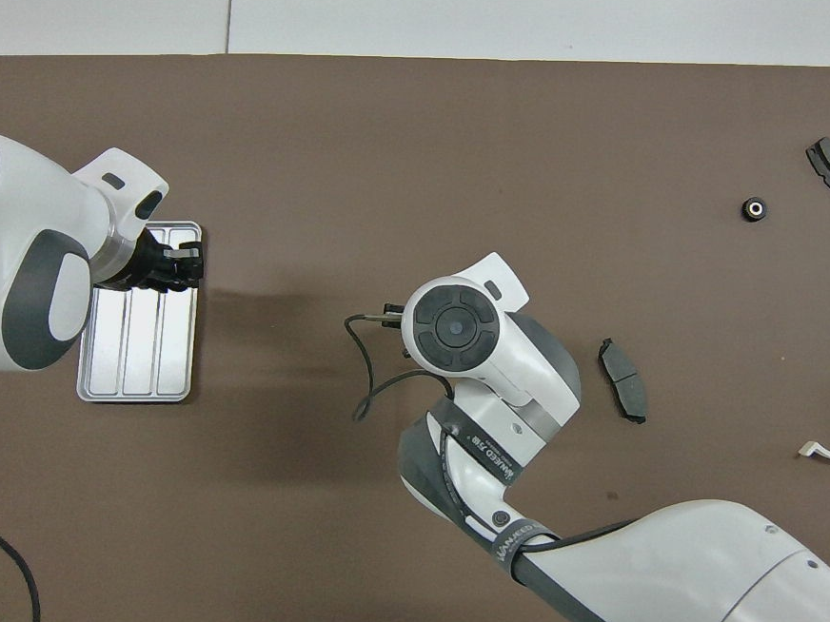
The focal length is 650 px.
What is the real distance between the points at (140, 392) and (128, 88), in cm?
43.2
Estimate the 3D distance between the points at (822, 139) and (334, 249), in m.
0.699
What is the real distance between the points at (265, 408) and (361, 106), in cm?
43.8
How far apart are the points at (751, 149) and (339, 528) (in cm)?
76.1
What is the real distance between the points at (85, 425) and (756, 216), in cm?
93.8
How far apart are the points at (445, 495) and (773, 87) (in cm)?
74.8
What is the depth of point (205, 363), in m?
0.858
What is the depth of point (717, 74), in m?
0.930
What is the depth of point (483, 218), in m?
0.896
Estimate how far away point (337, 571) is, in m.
0.830
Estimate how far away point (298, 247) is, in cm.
89.0
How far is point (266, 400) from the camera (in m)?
0.860
